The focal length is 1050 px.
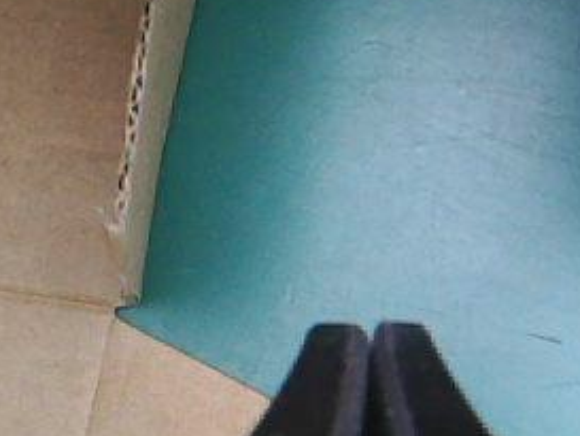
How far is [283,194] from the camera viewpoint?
0.756 ft

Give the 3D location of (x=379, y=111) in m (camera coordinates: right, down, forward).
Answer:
(0.020, -0.024, 0.232)

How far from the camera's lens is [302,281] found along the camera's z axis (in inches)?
8.90

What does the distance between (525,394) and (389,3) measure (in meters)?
0.091

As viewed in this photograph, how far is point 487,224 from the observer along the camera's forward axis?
0.736ft

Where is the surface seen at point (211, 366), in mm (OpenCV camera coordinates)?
(-16, 31, 225)

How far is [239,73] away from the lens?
9.33 inches

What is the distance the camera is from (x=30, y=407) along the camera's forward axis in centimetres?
22.7

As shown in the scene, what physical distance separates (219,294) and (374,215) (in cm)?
3.7

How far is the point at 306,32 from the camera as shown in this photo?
0.237 m

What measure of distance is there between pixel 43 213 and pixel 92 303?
0.075 feet

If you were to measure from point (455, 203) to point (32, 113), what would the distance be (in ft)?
0.316

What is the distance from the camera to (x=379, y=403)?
100mm

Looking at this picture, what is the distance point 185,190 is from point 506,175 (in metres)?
0.070

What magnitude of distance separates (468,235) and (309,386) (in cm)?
12.8

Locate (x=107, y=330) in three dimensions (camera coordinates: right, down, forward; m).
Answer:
(-0.038, 0.024, 0.228)

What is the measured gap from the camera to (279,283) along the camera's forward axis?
0.227m

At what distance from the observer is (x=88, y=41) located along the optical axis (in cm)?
24.1
